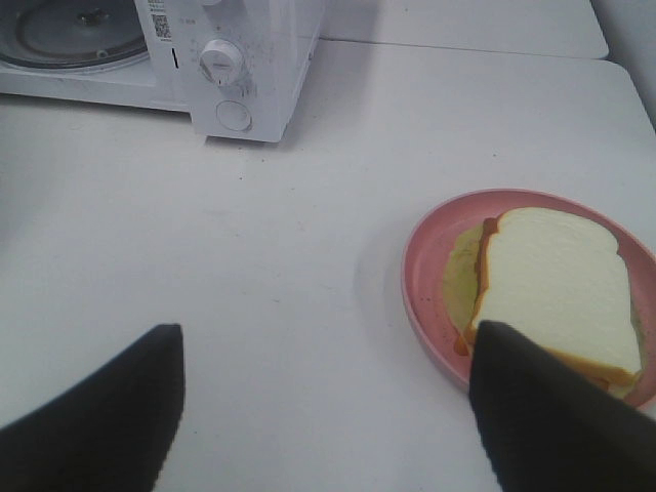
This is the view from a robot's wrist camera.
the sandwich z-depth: 14.3 inches
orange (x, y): Not in the image
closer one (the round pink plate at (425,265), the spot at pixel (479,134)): The round pink plate at (425,265)
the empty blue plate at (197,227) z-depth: No empty blue plate in view
